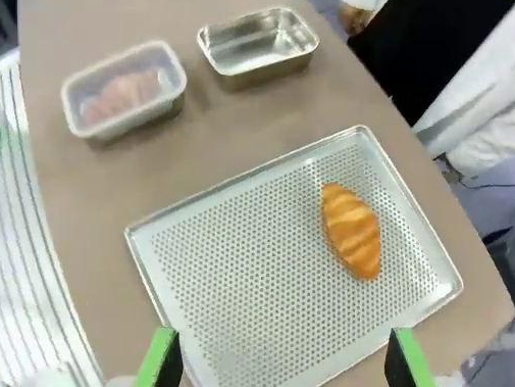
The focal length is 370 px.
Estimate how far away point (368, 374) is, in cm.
47.4
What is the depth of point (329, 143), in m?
0.568
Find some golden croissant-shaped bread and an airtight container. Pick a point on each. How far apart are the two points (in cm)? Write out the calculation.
Golden croissant-shaped bread: at (351, 230), depth: about 48.2 cm
Airtight container: at (124, 123), depth: about 48.9 cm
Offset in the image plane: about 35.6 cm
Depth offset = 48.9 - 48.2 = 0.7 cm
Distance = sqrt(offset in the image plane^2 + depth offset^2) = sqrt(35.6^2 + 0.7^2) = 35.6 cm
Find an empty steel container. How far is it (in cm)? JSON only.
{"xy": [259, 42], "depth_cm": 61.6}
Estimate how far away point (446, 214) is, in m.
0.559
